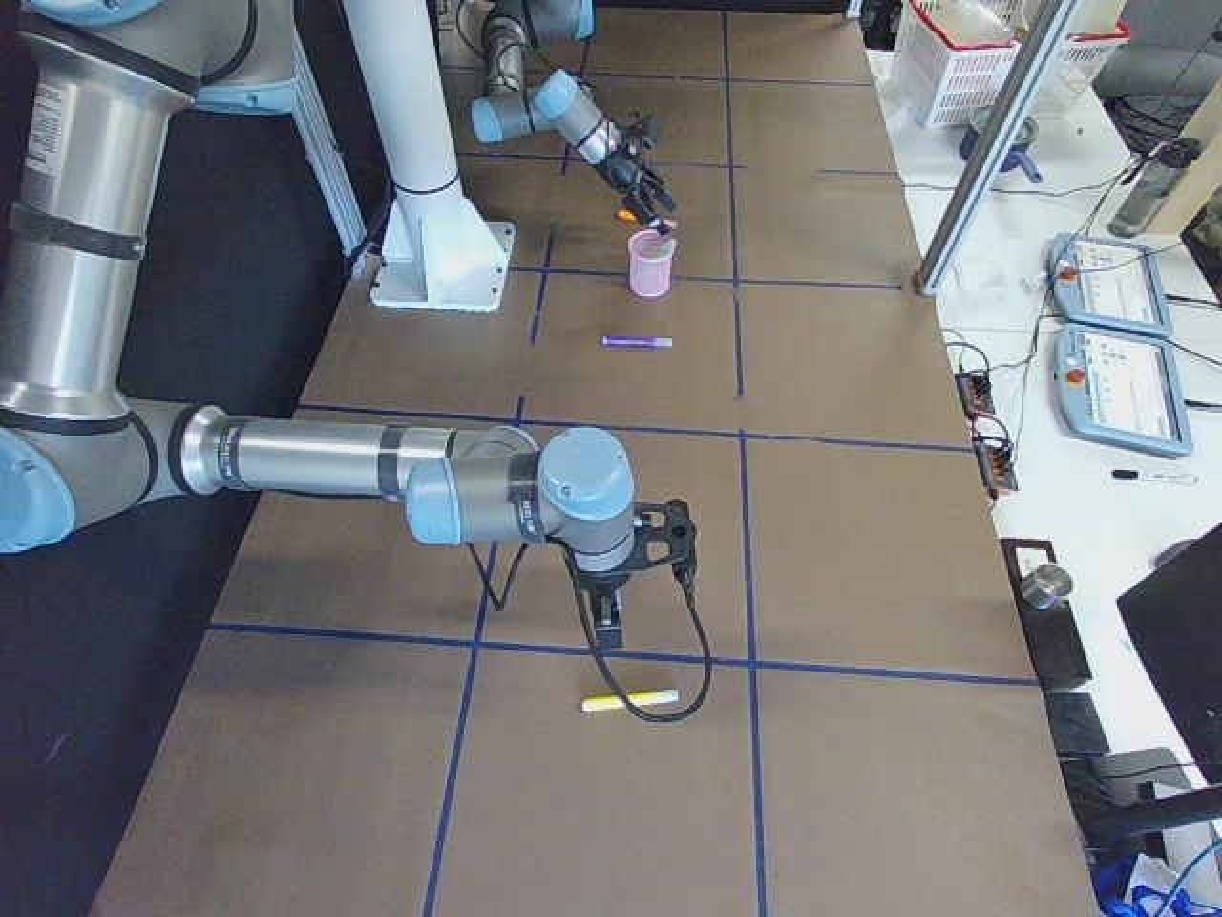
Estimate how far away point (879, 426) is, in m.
1.251
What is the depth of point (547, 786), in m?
0.914
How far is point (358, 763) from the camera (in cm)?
93.2
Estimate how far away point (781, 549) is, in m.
1.112
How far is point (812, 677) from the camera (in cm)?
99.5
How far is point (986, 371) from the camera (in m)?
1.390
